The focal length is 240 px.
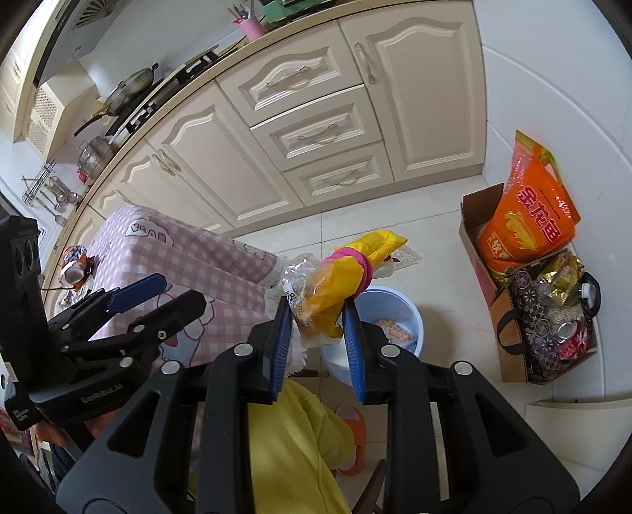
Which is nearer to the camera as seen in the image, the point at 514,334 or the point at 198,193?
the point at 514,334

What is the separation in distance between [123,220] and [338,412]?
0.758 m

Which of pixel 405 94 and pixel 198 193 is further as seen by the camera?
pixel 198 193

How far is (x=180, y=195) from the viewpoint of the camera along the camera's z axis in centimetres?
100.3

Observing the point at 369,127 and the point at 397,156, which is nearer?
the point at 369,127

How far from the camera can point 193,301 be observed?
0.432 feet

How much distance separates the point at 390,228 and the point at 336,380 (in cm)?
60.5

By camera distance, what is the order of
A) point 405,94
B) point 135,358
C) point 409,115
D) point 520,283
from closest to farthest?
1. point 135,358
2. point 520,283
3. point 405,94
4. point 409,115

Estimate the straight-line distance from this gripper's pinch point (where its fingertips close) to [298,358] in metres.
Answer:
0.284

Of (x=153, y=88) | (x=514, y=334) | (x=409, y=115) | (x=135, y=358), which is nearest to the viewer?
(x=135, y=358)

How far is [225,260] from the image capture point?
43.3 cm

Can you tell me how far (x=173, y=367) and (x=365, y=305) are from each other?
0.605m

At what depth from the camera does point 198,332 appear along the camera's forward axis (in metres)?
0.263

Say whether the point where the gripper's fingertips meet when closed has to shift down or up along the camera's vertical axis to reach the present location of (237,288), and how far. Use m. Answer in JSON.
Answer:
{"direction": "down", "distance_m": 0.039}

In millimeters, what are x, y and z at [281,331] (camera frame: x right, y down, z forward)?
(-15, 36, 96)

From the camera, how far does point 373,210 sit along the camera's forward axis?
1023mm

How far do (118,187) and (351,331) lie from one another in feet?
4.451

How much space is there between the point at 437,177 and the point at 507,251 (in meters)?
0.492

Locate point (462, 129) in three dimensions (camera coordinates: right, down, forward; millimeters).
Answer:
(522, -412, 695)

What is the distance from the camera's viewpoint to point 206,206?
1075mm

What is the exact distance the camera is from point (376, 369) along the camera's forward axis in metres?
0.074

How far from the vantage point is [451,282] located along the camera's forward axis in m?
0.734

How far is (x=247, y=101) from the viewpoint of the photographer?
0.654 metres

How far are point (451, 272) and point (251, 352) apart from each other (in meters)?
0.833

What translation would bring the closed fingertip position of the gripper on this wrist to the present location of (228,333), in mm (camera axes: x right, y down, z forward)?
(-119, 83, 164)

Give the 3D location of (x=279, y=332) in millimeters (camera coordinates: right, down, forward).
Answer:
(-15, 36, 94)

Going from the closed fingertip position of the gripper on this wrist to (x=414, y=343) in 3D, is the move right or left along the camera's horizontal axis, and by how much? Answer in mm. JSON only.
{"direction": "right", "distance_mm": 283}
